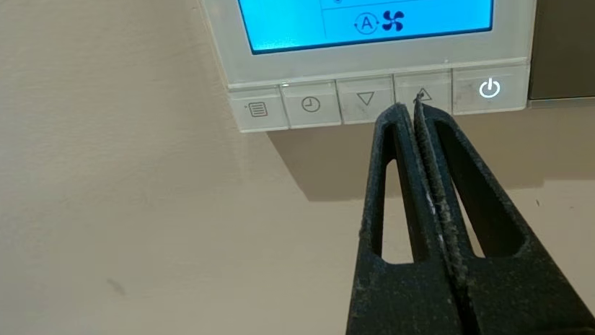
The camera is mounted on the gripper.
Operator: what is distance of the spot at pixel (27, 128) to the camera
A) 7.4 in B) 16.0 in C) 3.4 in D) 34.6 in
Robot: A)
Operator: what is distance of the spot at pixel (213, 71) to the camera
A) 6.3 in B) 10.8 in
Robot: A)
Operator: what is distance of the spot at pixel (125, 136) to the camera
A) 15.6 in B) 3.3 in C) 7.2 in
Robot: C)
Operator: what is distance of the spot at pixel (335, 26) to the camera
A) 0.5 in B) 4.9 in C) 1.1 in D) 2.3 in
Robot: B)
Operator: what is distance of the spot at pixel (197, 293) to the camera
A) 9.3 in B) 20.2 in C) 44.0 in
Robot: A)
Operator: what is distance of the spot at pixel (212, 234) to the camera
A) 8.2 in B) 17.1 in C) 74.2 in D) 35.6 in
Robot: A)
